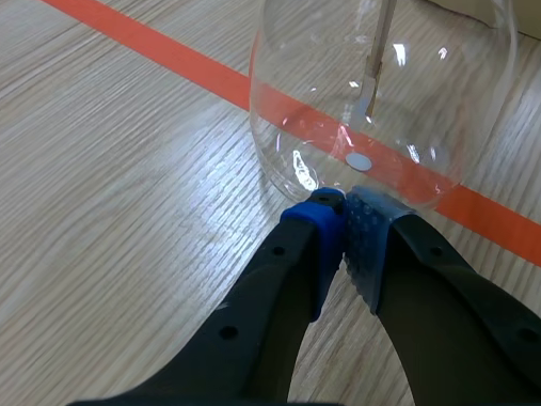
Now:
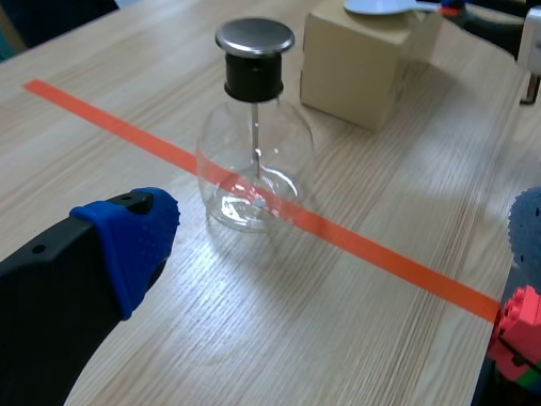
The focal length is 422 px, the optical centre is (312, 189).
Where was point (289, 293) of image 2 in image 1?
hidden
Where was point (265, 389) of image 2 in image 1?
out of view
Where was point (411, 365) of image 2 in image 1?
out of view
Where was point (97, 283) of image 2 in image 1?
on the gripper
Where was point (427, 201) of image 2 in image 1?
out of view
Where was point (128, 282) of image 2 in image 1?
on the gripper
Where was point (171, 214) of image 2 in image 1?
on the gripper
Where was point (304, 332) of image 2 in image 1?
out of view
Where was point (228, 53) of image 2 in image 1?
out of view
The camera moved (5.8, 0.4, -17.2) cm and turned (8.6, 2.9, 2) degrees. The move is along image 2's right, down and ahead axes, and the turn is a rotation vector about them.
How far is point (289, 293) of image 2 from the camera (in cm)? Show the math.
Same point in image 1: hidden, so can't triangulate
Depth ≈ 31.0 cm
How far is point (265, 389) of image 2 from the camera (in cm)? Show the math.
Same point in image 1: out of view, so can't triangulate
Depth ≈ 26.4 cm
